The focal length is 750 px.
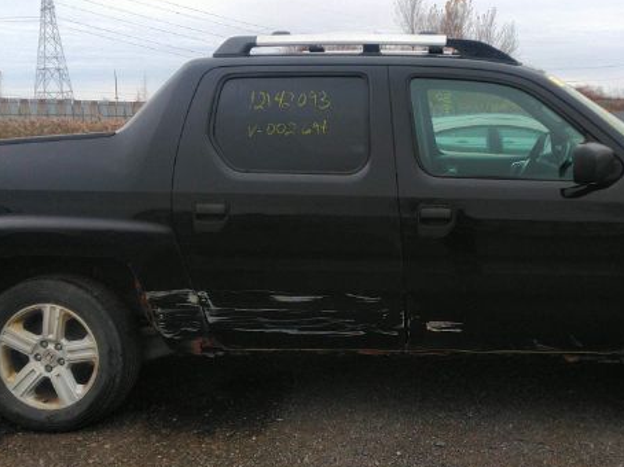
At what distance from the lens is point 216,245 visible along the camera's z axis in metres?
3.49

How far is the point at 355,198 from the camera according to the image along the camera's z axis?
3374 millimetres

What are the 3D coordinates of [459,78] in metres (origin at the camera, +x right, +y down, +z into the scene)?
(0.69, -0.72, 3.46)

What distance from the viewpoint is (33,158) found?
3700 millimetres

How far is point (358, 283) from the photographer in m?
3.42

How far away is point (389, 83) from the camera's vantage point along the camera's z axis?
3481 millimetres

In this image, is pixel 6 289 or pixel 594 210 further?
pixel 6 289

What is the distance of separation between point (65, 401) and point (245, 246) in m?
1.15

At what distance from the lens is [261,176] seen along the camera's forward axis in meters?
3.47

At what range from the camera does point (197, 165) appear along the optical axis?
139 inches

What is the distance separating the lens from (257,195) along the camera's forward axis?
11.3ft

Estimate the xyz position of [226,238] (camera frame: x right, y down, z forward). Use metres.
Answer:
(-0.38, 0.02, 3.48)

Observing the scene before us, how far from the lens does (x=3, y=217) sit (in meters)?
3.62

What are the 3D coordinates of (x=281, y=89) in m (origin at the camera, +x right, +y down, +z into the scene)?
(-0.14, -0.67, 3.57)

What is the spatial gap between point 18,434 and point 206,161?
1581 mm

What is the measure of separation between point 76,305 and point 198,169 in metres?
0.85

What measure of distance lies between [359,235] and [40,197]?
148 centimetres

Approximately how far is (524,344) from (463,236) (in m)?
0.59

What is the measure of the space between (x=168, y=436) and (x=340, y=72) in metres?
1.89
